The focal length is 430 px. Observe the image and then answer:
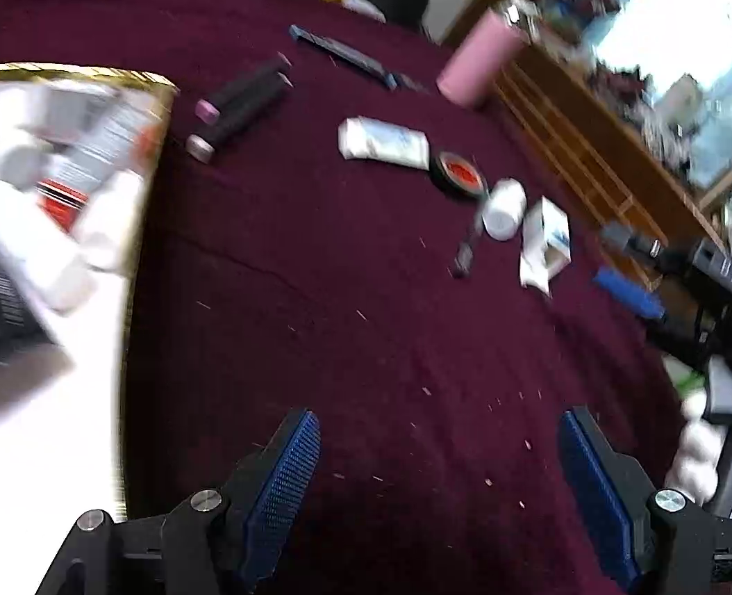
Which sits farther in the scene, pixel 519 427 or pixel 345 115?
pixel 345 115

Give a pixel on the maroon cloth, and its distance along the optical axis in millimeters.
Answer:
(364,323), 240 millimeters

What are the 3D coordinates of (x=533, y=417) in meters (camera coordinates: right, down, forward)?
(0.107, 0.078, 0.253)

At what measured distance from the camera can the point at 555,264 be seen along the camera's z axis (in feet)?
1.15

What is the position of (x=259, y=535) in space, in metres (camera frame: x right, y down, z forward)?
(-0.022, 0.046, 0.072)

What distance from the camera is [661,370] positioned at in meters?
0.37

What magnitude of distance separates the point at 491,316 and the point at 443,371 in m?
0.07

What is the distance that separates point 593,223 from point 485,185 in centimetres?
68.4

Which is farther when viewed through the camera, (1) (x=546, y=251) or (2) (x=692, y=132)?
(2) (x=692, y=132)

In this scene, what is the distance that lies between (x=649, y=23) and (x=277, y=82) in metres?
1.19

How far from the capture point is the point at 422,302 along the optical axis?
0.889 ft

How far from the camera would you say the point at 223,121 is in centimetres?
27.5

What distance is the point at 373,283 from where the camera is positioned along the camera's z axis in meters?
0.26

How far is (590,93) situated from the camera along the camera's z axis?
35.34 inches

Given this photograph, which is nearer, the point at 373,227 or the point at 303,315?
the point at 303,315

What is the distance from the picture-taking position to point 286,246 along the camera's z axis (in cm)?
24.8

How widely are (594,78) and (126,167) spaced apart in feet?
3.84

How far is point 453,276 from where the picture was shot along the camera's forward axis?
302mm
